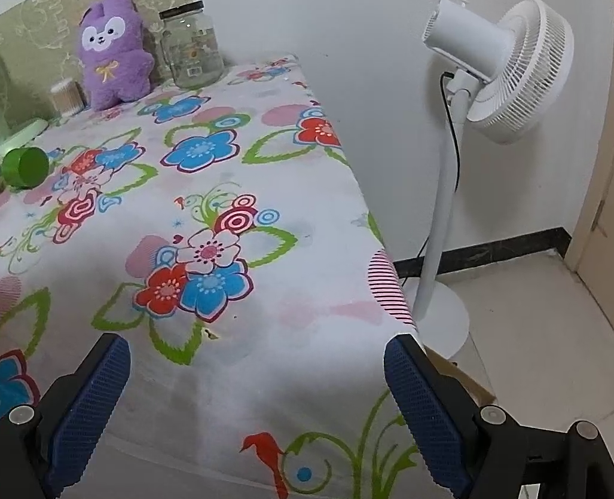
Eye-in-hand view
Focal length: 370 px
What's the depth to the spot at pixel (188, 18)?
The depth is 46.0 centimeters.
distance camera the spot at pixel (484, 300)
It's about 103.4 centimeters away.
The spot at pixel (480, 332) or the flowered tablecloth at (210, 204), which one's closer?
The flowered tablecloth at (210, 204) is closest.
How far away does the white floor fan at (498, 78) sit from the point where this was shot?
About 51.5 centimeters from the camera.
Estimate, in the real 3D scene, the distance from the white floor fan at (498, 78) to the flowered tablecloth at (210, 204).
Around 54.0 centimeters.
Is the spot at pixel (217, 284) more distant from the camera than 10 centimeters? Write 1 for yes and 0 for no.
1
